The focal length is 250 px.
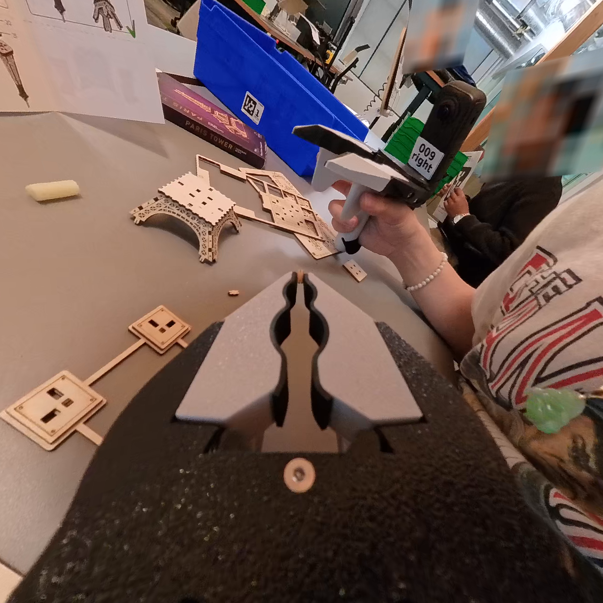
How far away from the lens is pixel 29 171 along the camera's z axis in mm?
175

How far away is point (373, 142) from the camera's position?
4.384ft

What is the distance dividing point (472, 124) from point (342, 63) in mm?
6360

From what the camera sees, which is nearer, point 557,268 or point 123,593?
point 123,593

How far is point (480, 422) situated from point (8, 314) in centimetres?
20.2

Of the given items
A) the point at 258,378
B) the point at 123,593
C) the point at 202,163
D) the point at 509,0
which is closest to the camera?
the point at 123,593

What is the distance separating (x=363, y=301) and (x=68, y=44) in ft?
1.15

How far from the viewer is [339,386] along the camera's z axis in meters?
0.07

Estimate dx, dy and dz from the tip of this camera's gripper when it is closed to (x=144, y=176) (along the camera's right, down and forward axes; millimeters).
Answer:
(-145, -101, 82)

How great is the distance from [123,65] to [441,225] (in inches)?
52.39

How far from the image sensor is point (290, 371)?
0.647 feet

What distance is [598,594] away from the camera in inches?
6.07

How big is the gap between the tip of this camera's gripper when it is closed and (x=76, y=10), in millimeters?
269

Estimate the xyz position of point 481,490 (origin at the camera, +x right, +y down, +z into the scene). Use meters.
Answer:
(0.036, 0.038, 0.051)

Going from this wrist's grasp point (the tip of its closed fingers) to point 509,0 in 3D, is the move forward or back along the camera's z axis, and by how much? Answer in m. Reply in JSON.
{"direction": "forward", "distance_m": 3.489}

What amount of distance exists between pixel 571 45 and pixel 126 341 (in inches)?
174.32

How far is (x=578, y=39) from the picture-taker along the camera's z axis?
2457mm

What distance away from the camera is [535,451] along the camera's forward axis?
8.13 inches

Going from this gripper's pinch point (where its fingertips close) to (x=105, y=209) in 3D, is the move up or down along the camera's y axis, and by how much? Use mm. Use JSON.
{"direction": "up", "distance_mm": 55}

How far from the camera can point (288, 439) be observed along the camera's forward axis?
0.541ft

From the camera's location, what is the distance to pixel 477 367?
0.953 feet

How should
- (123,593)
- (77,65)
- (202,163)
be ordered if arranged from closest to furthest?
(123,593)
(77,65)
(202,163)

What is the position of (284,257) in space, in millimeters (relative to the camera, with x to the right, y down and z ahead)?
(-19, -49, 281)

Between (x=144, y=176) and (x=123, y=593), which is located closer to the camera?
(x=123, y=593)

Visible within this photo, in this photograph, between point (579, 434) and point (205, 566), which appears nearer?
point (205, 566)

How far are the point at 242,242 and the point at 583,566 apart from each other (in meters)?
0.34

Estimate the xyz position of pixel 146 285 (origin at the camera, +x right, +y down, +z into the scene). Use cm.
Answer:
(-10.7, -1.1, 17.4)
